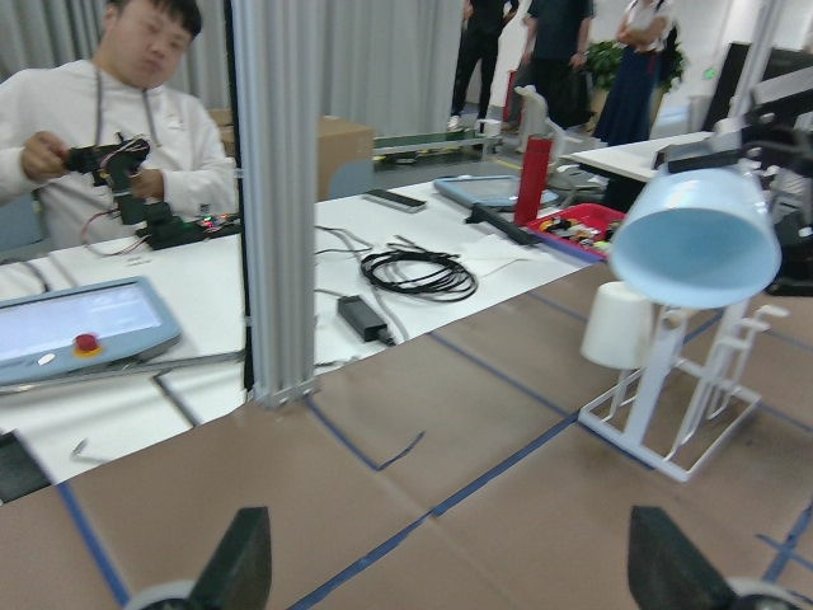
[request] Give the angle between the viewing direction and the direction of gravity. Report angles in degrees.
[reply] approx. 60°
